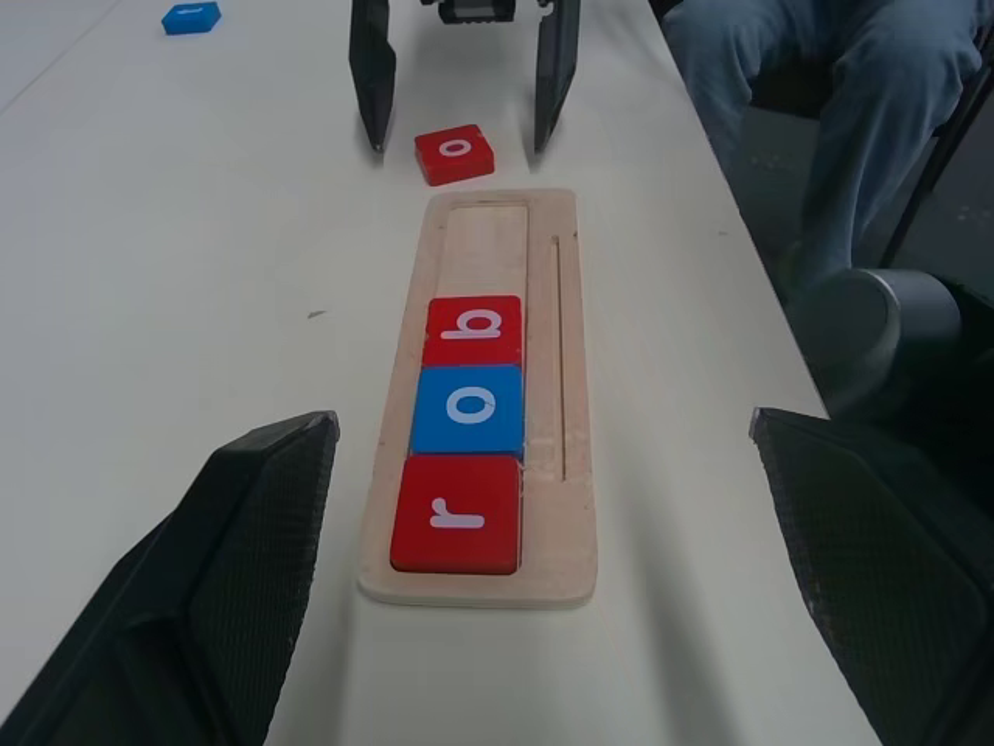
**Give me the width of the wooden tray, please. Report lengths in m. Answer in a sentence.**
It's about 0.058 m across.

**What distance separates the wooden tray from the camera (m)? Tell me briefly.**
About 0.230 m from the camera.

